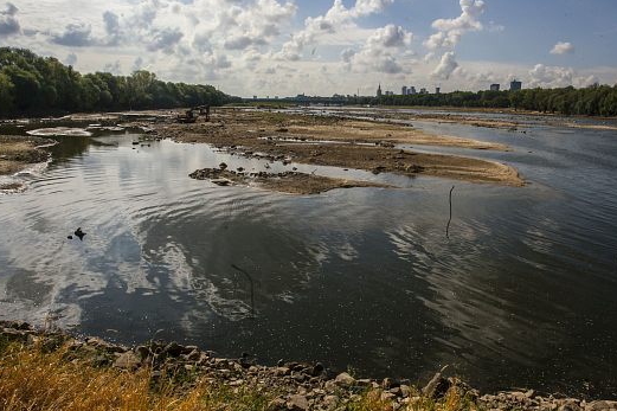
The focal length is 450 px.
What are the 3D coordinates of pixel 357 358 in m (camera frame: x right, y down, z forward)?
(1.34, 4.21, 12.37)

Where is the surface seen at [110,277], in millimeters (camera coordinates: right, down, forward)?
(-7557, 2780, 17834)

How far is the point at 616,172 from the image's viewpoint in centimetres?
4500

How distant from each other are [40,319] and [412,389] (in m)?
11.6

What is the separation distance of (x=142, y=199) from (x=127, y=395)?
24829mm

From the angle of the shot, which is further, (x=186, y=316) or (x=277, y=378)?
(x=186, y=316)

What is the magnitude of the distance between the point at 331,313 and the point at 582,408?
7628 mm

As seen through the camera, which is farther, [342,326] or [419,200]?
[419,200]

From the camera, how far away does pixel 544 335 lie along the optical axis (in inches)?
532

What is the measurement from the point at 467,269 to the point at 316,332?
26.7 ft

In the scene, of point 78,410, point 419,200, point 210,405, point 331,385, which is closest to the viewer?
point 78,410

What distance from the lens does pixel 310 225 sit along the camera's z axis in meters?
24.7

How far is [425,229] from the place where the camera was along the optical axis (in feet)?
80.3

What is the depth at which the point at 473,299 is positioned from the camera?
15943mm

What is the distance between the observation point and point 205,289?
1672 cm

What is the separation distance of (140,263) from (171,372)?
964 centimetres

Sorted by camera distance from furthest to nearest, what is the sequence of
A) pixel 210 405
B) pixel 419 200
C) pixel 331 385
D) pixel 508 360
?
pixel 419 200 > pixel 508 360 > pixel 331 385 > pixel 210 405

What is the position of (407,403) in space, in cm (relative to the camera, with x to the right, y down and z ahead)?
(193, 383, 861)

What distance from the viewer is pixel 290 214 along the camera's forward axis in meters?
26.6

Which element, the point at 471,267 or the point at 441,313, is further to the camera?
the point at 471,267

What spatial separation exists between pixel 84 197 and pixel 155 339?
2063 centimetres

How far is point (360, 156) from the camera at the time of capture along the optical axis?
1994 inches

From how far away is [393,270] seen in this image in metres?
18.6
